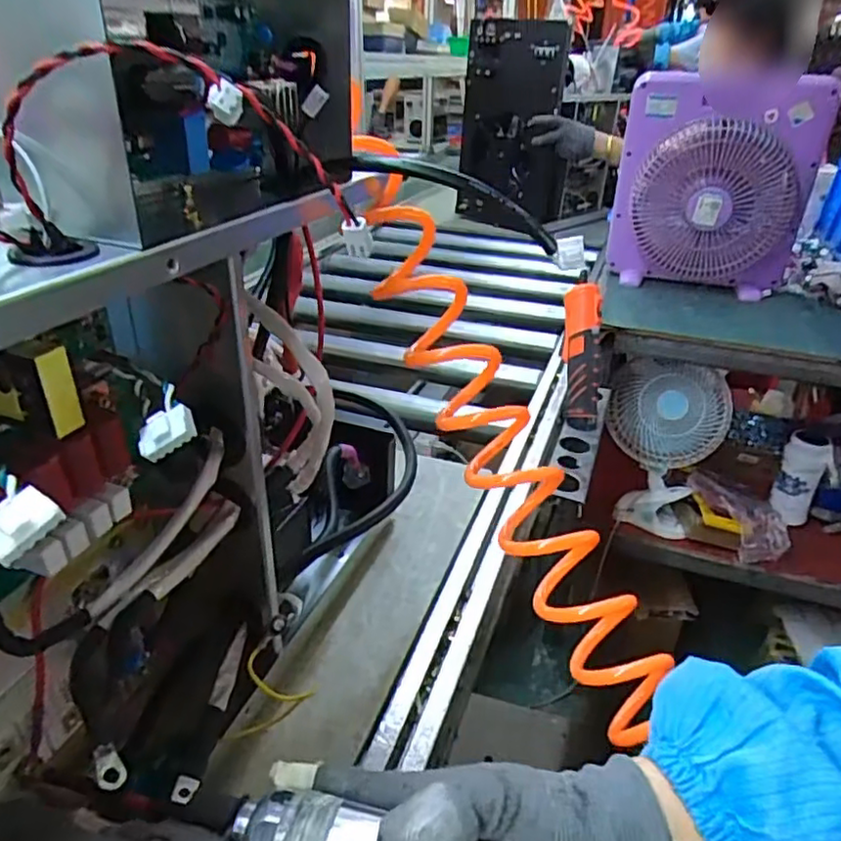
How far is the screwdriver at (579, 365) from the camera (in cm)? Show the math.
Edges: (582, 282), (580, 429)
Actual span across the view ~ 19.7 cm
Span in the image = sqrt((582 - 580)**2 + (429 - 282)**2) = 147 px
Focal length ~ 640 px
Distance from the camera = focal length * actual span / span in the image = 640 * 19.7 / 147 = 85.8 cm
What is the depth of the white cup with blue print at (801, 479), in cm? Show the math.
Edges: (814, 436), (786, 526)
Actual span across the view ~ 18.0 cm
Span in the image = sqrt((814 - 786)**2 + (526 - 436)**2) = 94 px
Distance from the camera = focal length * actual span / span in the image = 640 * 18.0 / 94 = 122.6 cm
